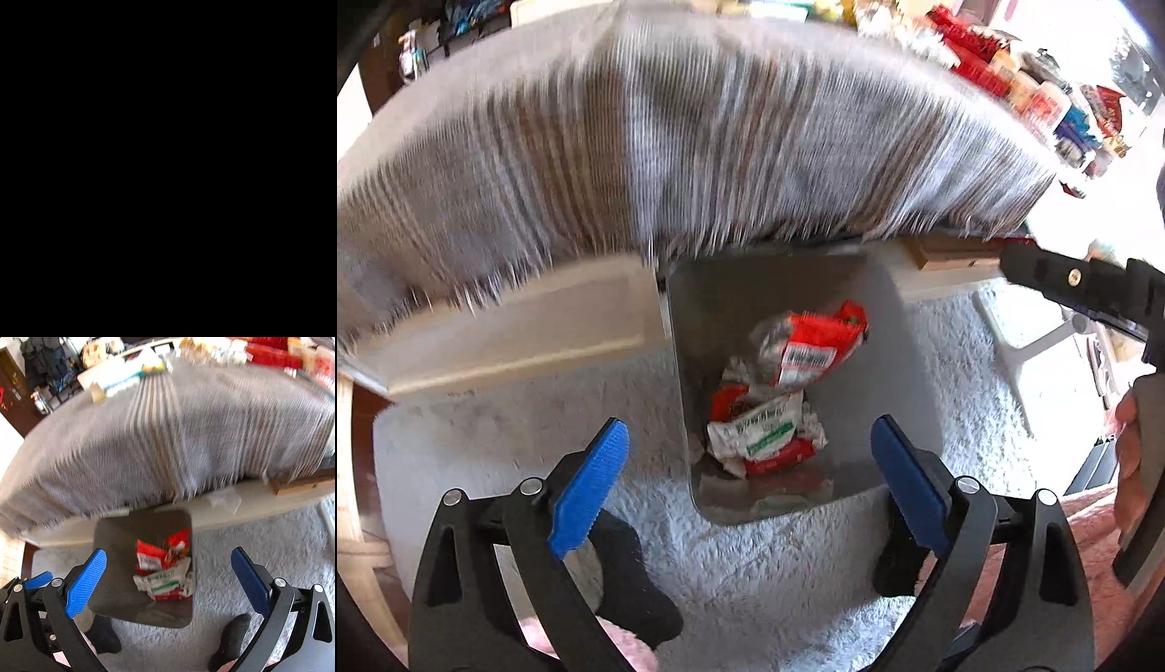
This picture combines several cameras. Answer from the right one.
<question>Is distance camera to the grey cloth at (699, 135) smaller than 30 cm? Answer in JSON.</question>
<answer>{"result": true}</answer>
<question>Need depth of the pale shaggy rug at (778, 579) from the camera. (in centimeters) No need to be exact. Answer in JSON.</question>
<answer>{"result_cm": 33}</answer>
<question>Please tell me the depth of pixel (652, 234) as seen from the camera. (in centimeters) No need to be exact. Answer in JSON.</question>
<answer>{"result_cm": 19}</answer>
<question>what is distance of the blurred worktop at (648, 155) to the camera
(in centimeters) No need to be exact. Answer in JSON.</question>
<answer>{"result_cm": 14}</answer>
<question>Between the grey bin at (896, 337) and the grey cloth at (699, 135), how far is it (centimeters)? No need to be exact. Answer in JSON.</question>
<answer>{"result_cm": 21}</answer>
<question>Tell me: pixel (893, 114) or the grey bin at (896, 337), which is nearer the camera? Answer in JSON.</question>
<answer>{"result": "pixel (893, 114)"}</answer>
